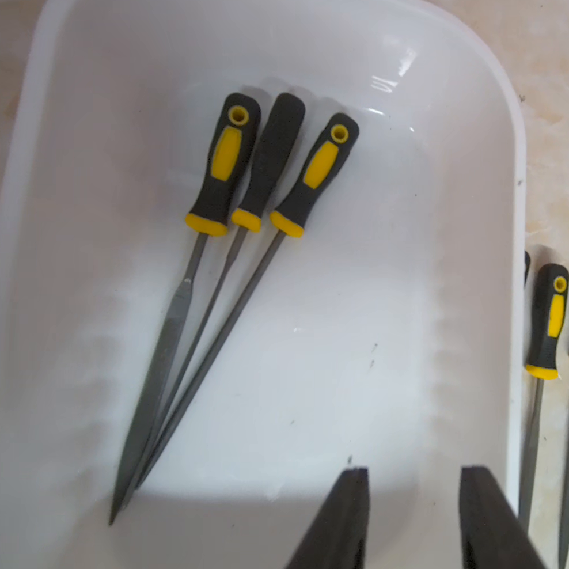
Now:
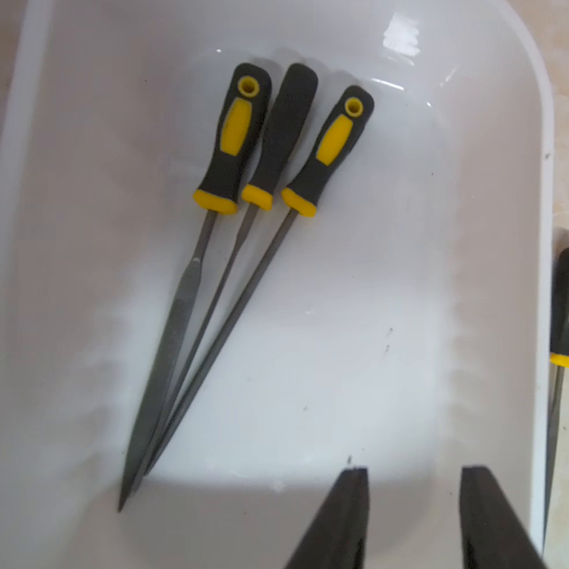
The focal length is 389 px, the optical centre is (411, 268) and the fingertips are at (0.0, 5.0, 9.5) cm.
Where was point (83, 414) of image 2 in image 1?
[76, 430]
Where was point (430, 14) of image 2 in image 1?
[410, 49]
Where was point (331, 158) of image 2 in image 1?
[318, 182]
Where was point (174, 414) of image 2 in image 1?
[165, 428]
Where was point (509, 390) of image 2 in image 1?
[486, 404]
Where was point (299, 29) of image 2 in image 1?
[287, 61]
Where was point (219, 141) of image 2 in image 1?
[209, 167]
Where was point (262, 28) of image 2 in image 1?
[251, 60]
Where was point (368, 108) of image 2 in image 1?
[354, 134]
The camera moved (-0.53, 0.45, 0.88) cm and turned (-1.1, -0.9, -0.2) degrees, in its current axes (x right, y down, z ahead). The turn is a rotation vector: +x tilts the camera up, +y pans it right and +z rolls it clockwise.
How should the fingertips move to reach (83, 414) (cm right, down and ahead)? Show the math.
Same point in image 1: (76, 430)
Lens distortion: small
Without the rotation = (76, 430) rotated by (1.1, 0.9, 0.2) degrees = (88, 418)
Disparity in x = 88 - 83 = 5 px, too small to triangulate
Depth ≈ 14.3 cm
Right of the camera ≈ -12.2 cm
Down from the camera ≈ 5.0 cm
Offset = (right, down, depth) - fingertips = (-12.2, 5.0, 14.3) - (0.0, 5.0, 9.5) = (-12.2, 0.0, 4.8) cm
Between the fingers? no
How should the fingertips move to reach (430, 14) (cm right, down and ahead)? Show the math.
Same point in image 1: (410, 49)
Lens distortion: small
Without the rotation = (410, 49) rotated by (1.1, 0.9, 0.2) degrees = (417, 39)
Disparity in y = 39 - 14 = 25 px
Pixels from centre = 39 - 268 = -229 px
Depth = (focal length * move down - pixels from centre * move ahead) / disparity = (389 * 0.45 - (-229) * 0.88) / 25 = (175.05 - (-201.52)) / 25 = 376.57 / 25 = 15.1 cm
Right of the camera ≈ 0.7 cm
Down from the camera ≈ -9.3 cm
Offset = (right, down, depth) - fingertips = (0.7, -9.3, 15.1) - (0.0, 5.0, 9.5) = (0.7, -14.3, 5.6) cm
Between the fingers? no
